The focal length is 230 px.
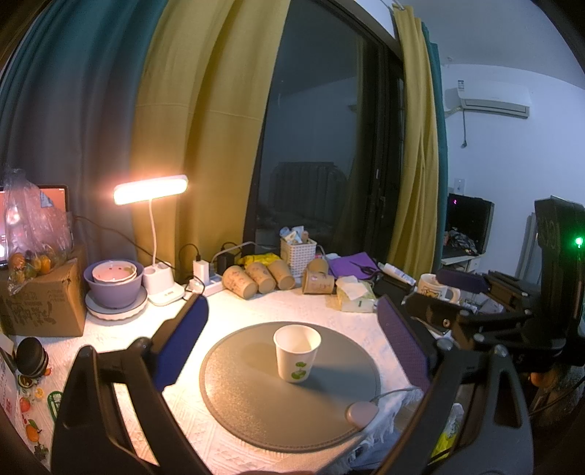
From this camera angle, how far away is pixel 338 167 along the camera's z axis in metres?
1.17

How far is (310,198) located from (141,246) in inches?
29.64

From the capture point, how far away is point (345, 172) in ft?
4.08

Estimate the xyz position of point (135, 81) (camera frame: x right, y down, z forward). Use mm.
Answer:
(-356, -354, 323)

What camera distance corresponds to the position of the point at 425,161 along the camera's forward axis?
3.684ft

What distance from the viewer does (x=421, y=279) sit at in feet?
1.90

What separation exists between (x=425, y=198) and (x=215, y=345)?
128.9cm

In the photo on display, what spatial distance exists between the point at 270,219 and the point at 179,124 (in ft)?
1.67

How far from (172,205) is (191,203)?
6.4 centimetres

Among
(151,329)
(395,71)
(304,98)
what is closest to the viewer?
(151,329)

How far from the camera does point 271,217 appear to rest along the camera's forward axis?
869 mm

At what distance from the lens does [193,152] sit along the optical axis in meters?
0.53

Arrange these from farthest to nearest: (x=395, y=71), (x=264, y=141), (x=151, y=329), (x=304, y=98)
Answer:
(x=395, y=71) > (x=304, y=98) > (x=264, y=141) > (x=151, y=329)

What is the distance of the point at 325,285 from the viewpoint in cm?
62.1

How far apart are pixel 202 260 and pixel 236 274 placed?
11.0 cm

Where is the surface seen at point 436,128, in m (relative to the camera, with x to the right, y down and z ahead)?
(0.913, -0.682, 1.071)

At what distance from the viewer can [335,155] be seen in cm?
113.2

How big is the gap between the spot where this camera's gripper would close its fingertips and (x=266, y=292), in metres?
0.52

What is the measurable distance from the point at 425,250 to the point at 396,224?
9.49 inches

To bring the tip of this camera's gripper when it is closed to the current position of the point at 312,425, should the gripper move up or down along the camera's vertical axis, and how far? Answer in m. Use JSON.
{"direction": "down", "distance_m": 0.230}

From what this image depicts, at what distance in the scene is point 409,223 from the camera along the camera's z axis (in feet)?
3.86

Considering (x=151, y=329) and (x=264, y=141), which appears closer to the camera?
(x=151, y=329)

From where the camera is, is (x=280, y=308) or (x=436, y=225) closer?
(x=280, y=308)

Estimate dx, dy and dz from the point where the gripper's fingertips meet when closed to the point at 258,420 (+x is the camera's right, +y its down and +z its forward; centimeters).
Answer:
(-4.5, 22.3, 10.1)

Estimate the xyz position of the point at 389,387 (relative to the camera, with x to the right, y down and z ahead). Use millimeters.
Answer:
(172, 266, 299)

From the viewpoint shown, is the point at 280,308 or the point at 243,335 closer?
the point at 243,335

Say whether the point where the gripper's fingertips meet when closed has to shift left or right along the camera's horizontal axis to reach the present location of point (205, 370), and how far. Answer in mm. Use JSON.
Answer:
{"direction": "left", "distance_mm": 146}
